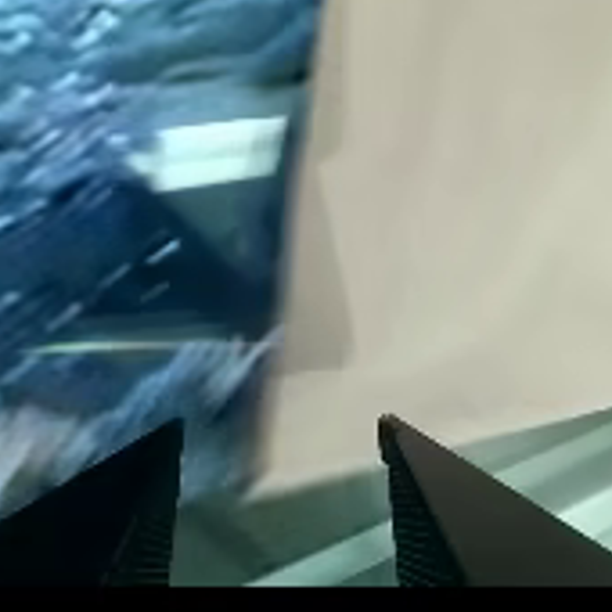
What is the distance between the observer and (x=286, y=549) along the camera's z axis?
0.764 ft

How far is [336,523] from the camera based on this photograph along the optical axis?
240mm

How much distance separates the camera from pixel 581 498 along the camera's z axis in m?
0.31

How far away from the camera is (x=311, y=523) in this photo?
23.4 cm

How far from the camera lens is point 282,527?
0.23m
